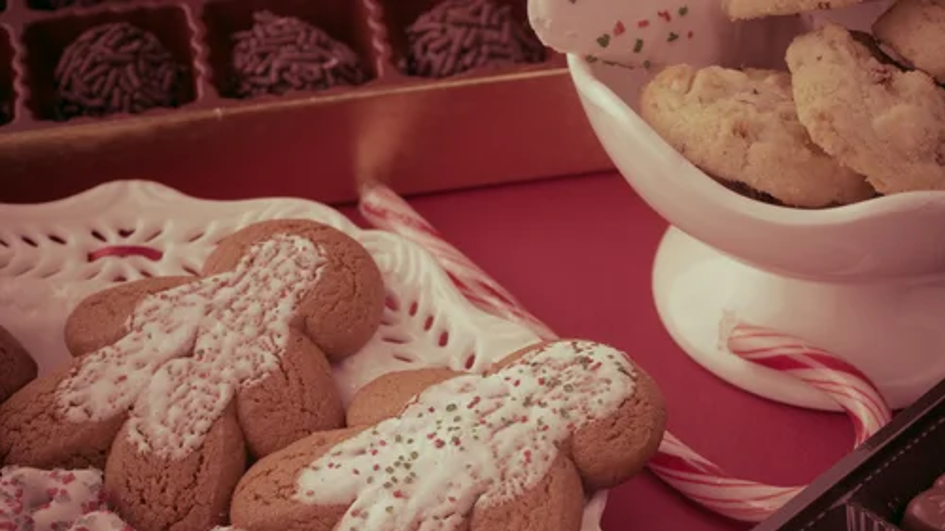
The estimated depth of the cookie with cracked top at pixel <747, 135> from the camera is 45.8cm.
